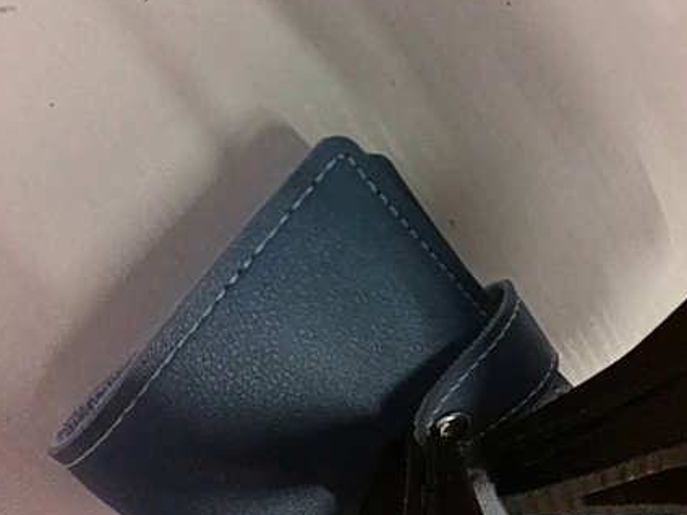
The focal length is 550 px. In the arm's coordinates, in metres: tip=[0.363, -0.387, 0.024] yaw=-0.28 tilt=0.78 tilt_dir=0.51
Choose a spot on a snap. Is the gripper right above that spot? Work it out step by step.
Snap: at (446, 415)
Spot straight below the gripper: (372, 435)
Offset right in the picture ≈ 0.005 m
Offset up in the picture ≈ 0.009 m
Picture right, in the arm's axes = (cos(yaw), sin(yaw)) = (cos(-0.28), sin(-0.28)) = (0.961, -0.276)
Picture up, in the arm's axes = (-sin(yaw), cos(yaw)) = (0.276, 0.961)
Move = offset right × picture right + offset up × picture up = 0.005 × (0.961, -0.276) + 0.009 × (0.276, 0.961) = (0.007, 0.007) m
Goal = tip + move = (0.363, -0.387) + (0.007, 0.007) = (0.370, -0.380) m
Distance to move = √(0.007² + 0.007²) = 0.010 m
Lined up (within 0.02 m)? 0.010 < 0.02, so yes
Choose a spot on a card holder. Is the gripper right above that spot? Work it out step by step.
Card holder: at (273, 347)
Spot straight below the gripper: (372, 435)
Offset right in the picture ≈ -0.027 m
Offset up in the picture ≈ 0.026 m
Picture right, in the arm's axes = (cos(yaw), sin(yaw)) = (cos(-0.28), sin(-0.28)) = (0.961, -0.276)
Picture up, in the arm's axes = (-sin(yaw), cos(yaw)) = (0.276, 0.961)
Move = offset right × picture right + offset up × picture up = -0.027 × (0.961, -0.276) + 0.026 × (0.276, 0.961) = (-0.019, 0.032) m
Goal = tip + move = (0.363, -0.387) + (-0.019, 0.032) = (0.344, -0.355) m
Distance to move = √((-0.019)² + 0.032²) = 0.037 m
Lined up (within 0.02 m)? 0.037 ≥ 0.02, so no
